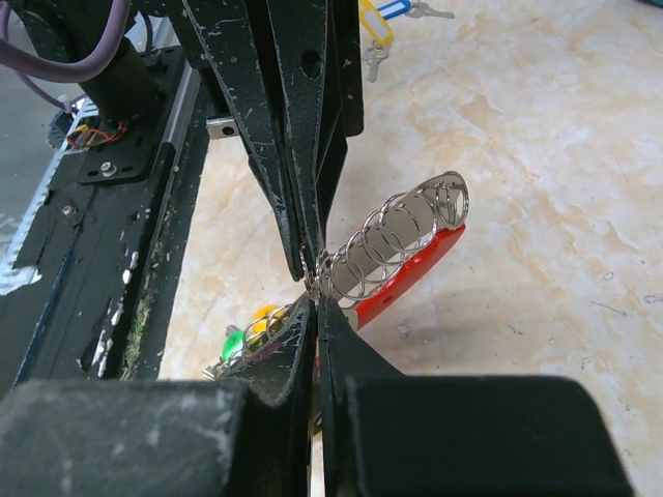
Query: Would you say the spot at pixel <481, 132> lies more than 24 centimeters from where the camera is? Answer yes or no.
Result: yes
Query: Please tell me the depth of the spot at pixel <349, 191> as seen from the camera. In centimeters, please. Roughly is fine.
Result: 32
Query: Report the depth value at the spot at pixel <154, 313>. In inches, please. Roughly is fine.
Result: 12
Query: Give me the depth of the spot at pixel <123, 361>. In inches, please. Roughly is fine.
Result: 12
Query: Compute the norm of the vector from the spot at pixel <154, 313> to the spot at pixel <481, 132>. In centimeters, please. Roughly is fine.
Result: 30
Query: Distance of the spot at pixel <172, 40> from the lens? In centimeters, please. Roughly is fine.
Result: 50
